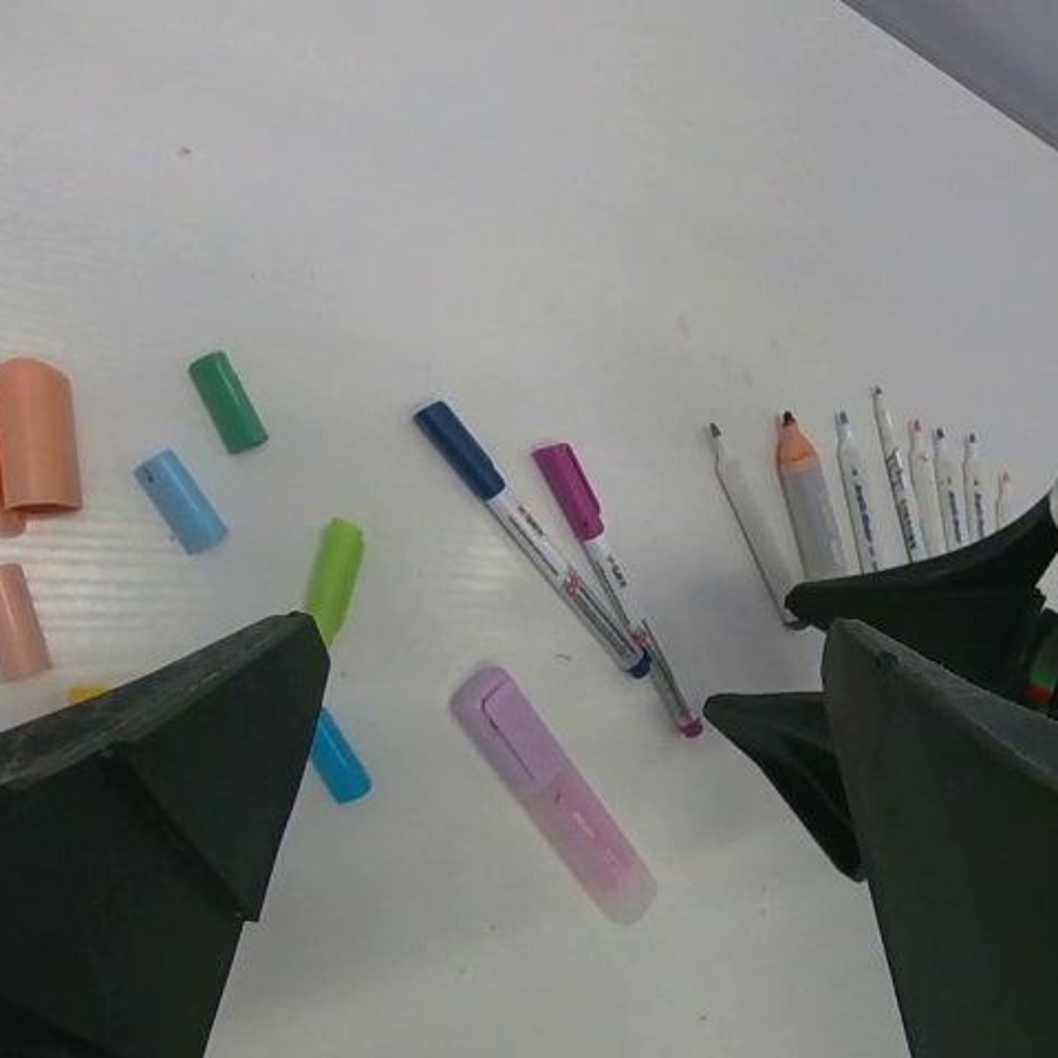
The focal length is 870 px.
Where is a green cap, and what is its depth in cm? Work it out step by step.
Pixel: (217, 380)
Edge pixels: (204, 355), (250, 448)
Span in the image = sqrt((250 - 204)^2 + (448 - 355)^2) = 104 px
Physical span ≈ 3.1 cm
Distance from the camera = focal length * physical span / span in the image = 870 * 3.1 / 104 = 25.9 cm
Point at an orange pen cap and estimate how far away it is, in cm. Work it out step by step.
Pixel: (25, 406)
Edge pixels: (21, 357), (36, 511)
Span in the image = sqrt((36 - 21)^2 + (511 - 357)^2) = 155 px
Physical span ≈ 4.1 cm
Distance from the camera = focal length * physical span / span in the image = 870 * 4.1 / 155 = 23.0 cm
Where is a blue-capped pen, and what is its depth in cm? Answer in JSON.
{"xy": [437, 419], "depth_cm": 31.0}
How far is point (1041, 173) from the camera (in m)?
0.696
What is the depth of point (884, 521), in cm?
49.3
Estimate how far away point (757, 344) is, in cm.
44.1
